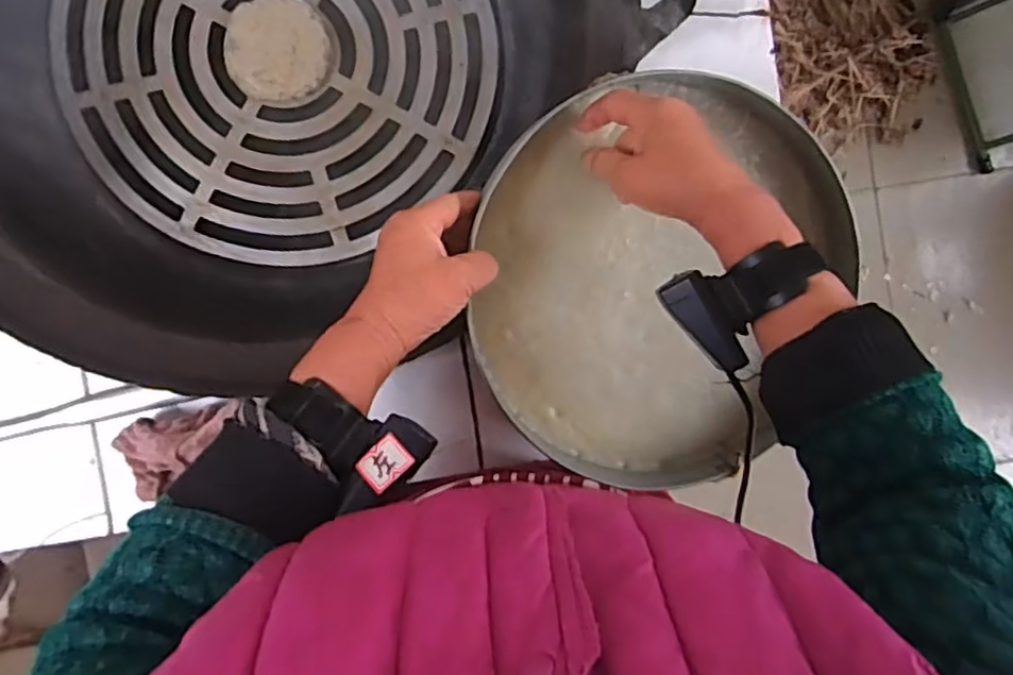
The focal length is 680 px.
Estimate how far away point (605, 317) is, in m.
0.493
